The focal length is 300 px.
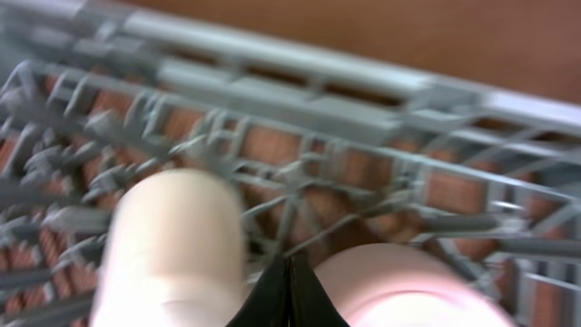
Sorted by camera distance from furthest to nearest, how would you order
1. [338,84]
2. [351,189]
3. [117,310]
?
[351,189], [338,84], [117,310]

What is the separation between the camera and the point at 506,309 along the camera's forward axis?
202mm

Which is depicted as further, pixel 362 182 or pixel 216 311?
pixel 362 182

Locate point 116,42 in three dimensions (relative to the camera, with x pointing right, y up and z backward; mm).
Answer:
(-108, 75, -183)

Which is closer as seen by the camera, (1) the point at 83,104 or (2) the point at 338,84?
(2) the point at 338,84

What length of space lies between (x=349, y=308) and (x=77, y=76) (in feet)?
0.900

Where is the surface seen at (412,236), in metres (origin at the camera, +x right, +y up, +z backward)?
(0.092, -0.055, -0.217)

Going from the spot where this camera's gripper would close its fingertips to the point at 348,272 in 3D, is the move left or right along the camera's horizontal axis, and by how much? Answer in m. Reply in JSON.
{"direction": "right", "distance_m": 0.030}

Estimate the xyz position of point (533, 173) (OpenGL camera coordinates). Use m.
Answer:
(0.177, -0.008, -0.210)

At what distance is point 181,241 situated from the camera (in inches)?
4.99

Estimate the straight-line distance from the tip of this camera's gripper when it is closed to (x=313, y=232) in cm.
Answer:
12.6

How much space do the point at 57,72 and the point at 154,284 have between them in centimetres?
23.6

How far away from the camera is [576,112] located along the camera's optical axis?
142mm

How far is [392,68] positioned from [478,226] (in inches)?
5.48

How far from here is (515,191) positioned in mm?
215

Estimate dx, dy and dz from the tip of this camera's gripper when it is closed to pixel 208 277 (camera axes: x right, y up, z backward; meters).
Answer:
(-0.032, -0.012, -0.024)

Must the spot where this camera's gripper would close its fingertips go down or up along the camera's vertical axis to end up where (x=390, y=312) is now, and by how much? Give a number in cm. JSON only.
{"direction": "down", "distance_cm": 3.0}

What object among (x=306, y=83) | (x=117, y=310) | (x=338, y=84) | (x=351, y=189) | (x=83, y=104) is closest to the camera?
(x=117, y=310)

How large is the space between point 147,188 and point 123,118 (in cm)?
13.5

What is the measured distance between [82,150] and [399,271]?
0.244 metres

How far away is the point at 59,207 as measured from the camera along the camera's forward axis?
0.203 metres

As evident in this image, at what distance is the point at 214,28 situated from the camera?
15.8 centimetres

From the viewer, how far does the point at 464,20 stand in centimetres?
16.6

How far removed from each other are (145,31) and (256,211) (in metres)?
0.131

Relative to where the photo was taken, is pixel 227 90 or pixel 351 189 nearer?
pixel 227 90

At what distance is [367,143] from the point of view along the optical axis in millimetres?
219

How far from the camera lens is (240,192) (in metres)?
0.223
